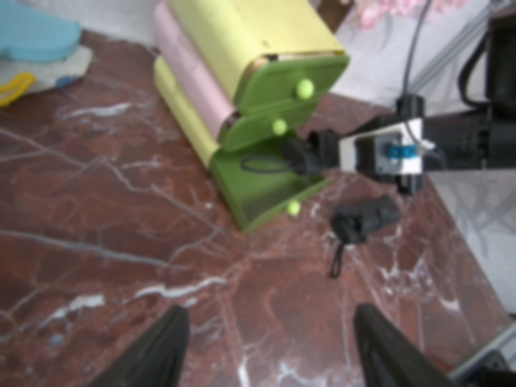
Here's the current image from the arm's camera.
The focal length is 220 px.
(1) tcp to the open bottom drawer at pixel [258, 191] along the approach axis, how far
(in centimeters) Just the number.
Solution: 29.9
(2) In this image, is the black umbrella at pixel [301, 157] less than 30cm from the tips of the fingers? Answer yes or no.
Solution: yes
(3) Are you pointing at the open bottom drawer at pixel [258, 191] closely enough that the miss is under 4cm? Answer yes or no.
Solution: no
